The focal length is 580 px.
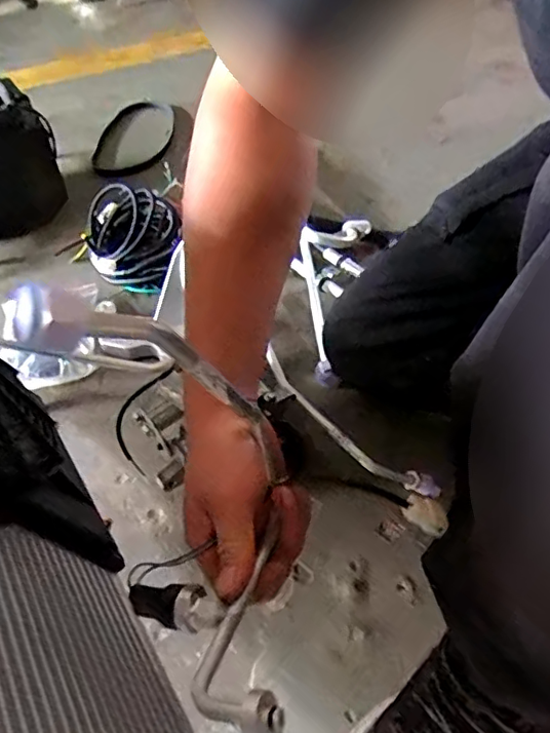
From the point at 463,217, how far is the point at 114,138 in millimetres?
866

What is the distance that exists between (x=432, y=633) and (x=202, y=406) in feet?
0.946

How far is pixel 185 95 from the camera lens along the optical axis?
1301mm

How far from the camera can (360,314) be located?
1.990ft

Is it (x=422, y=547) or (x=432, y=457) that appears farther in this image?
(x=432, y=457)

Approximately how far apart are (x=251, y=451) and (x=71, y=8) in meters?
1.866

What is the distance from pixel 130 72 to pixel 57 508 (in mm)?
1185

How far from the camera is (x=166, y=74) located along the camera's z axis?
133.9cm

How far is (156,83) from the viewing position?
1321 millimetres

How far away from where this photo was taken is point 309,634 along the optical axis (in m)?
0.507

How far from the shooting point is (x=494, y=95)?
1.136 m

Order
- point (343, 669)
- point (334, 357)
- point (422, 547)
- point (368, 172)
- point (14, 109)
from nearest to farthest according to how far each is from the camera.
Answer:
point (343, 669)
point (422, 547)
point (334, 357)
point (14, 109)
point (368, 172)

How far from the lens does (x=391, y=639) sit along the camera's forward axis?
500 mm

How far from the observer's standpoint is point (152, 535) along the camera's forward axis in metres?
0.572

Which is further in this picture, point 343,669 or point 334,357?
point 334,357

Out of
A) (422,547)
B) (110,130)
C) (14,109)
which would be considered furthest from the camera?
(110,130)

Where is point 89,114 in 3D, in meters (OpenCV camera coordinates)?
(-0.388, -0.528, 1.216)

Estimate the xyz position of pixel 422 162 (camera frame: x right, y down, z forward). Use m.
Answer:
(0.281, -0.389, 1.109)

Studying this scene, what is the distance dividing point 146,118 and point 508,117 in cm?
73.7

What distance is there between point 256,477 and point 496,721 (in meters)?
0.220

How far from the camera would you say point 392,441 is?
0.679 meters

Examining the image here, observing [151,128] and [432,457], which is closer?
[432,457]

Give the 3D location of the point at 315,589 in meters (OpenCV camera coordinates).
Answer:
(0.037, 0.204, 0.531)
